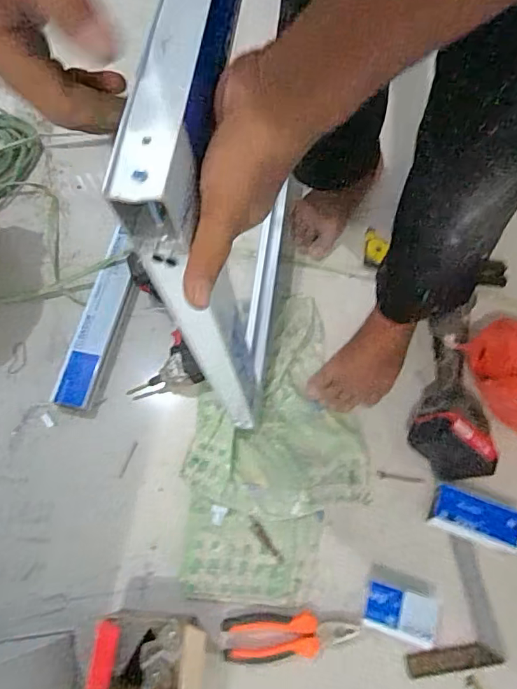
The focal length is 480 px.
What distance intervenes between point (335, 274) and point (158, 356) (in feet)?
1.18

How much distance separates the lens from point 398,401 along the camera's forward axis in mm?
806

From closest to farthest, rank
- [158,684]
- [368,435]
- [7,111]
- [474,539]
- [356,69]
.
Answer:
[356,69]
[158,684]
[474,539]
[368,435]
[7,111]

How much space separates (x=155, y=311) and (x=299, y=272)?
27.9 centimetres

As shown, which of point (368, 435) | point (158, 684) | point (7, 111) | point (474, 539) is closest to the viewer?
point (158, 684)

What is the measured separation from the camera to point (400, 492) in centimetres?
74.0

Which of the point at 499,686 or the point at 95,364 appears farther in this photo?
the point at 95,364

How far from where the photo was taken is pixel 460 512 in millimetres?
694

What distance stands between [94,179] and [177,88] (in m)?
0.84

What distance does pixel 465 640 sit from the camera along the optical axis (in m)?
0.65

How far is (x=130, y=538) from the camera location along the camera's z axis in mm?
740

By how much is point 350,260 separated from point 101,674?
2.431 ft

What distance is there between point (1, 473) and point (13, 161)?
66.0cm

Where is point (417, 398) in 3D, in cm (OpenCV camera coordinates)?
(26.8, 9.2, 81.0)

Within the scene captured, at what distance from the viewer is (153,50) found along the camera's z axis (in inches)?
11.31

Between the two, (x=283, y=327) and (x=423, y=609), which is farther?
(x=283, y=327)

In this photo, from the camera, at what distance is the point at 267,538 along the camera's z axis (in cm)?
71.9

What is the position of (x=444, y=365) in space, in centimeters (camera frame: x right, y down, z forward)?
(28.9, 3.2, 74.8)

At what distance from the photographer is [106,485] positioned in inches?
30.51

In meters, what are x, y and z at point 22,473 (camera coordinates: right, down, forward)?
(-0.387, 0.211, 0.789)

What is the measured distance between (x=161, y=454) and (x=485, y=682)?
54.6cm

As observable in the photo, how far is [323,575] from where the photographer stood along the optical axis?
2.271 ft

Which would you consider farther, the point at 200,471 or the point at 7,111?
the point at 7,111
